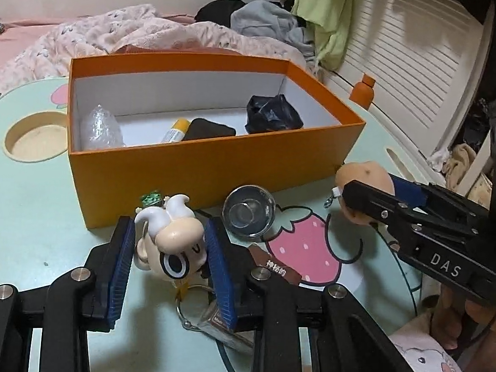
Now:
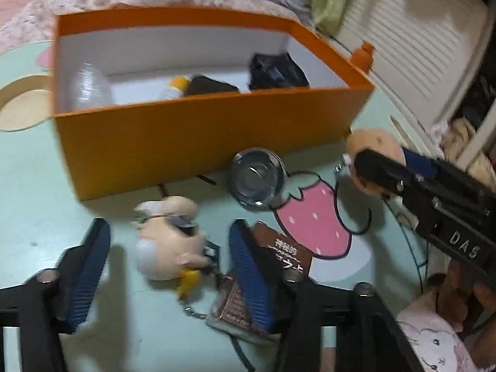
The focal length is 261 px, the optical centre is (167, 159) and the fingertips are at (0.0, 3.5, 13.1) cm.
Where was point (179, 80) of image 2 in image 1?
[182, 122]
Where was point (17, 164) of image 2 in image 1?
[31, 193]
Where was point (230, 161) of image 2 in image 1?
[225, 196]
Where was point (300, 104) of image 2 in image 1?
[293, 143]
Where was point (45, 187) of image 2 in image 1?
[55, 214]
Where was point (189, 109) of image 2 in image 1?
[189, 151]
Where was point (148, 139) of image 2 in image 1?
[151, 178]
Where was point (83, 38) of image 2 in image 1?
[95, 81]
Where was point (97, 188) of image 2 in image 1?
[103, 218]
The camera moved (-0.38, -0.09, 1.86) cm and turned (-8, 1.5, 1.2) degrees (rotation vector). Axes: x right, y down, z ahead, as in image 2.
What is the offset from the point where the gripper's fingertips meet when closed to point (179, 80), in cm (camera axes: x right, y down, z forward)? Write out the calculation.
Match in image 1: (182, 122)
Lens distortion: small
Without the rotation = (182, 122) rotated by (8, -1.5, -1.2) degrees = (174, 84)
Shift in x = 174 − 179 = -5 px, too small to triangulate
Estimated depth ≈ 20.1 cm
Right of the camera ≈ 1.0 cm
Down from the camera ≈ -6.3 cm
From the fingertips = (right, down, depth) − fingertips = (1.0, -6.3, 20.1) − (0.0, 3.5, 13.1) = (1.0, -9.8, 7.0) cm
Between the fingers? no
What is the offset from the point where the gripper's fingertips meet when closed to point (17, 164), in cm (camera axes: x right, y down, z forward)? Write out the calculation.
Match in image 1: (31, 193)
Lens distortion: too large to triangulate
Estimated depth ≈ 15.9 cm
Right of the camera ≈ -10.4 cm
Down from the camera ≈ 0.4 cm
From the fingertips = (right, down, depth) − fingertips = (-10.4, 0.4, 15.9) − (0.0, 3.5, 13.1) = (-10.4, -3.1, 2.8) cm
Between the fingers? no
